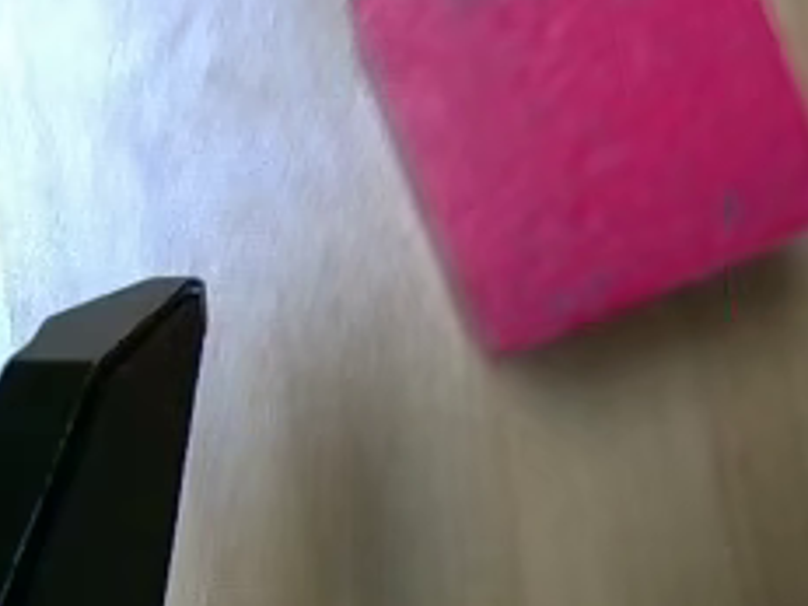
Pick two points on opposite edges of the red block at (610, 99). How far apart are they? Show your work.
Physical size ≈ 4.2 cm
Edge pixels: (414, 178), (774, 34)
Size in the image = √((774 - 414)² + (178 - 34)²) = 388 px
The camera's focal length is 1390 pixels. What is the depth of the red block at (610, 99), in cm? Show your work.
Depth = focal length × physical size / size in the image = 1390 × 4.2 / 388 = 15.0 cm
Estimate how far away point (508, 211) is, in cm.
14.6
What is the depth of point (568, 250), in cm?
14.6
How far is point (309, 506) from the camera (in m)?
0.177
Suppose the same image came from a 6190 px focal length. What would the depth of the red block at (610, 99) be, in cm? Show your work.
Depth = focal length × physical size / size in the image = 6190 × 4.2 / 388 = 67.0 cm
